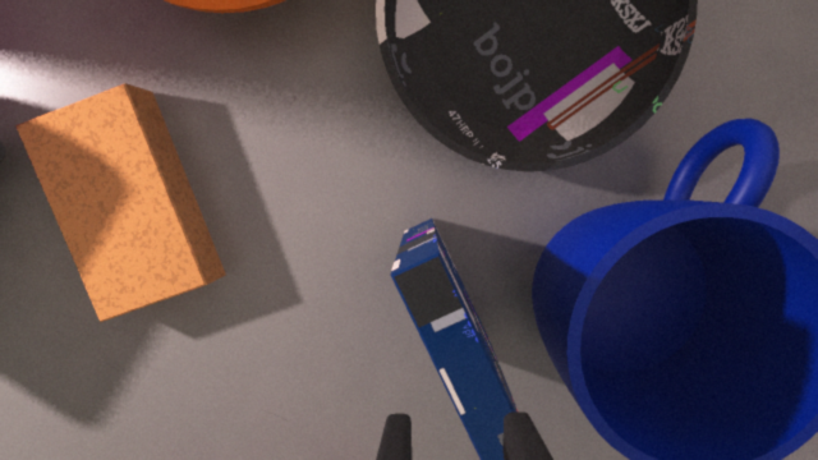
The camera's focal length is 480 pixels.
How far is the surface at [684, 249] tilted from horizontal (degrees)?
Around 1°
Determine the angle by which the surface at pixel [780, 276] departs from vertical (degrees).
Around 1°
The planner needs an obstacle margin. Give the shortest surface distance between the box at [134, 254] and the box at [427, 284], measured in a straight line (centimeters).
Around 9.1 centimetres
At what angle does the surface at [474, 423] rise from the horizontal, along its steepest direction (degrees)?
Around 1°
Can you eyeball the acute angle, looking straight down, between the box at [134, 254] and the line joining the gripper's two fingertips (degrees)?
Around 72°
